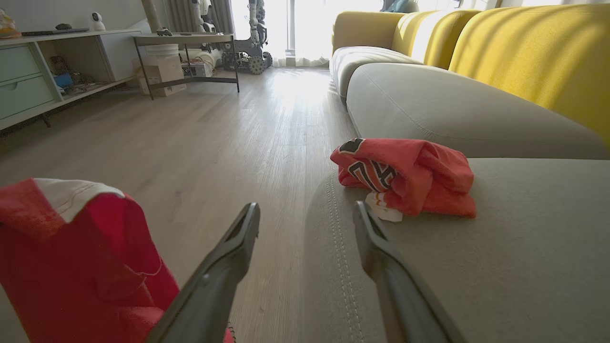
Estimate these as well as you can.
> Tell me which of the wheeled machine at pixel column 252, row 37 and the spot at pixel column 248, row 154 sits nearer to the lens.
The spot at pixel column 248, row 154
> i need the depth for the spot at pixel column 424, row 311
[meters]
0.07m
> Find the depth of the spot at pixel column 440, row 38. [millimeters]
1512mm
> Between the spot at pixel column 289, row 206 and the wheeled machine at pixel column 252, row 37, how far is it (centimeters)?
280cm
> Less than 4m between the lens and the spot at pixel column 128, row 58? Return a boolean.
True
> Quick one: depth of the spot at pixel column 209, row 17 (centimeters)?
302cm
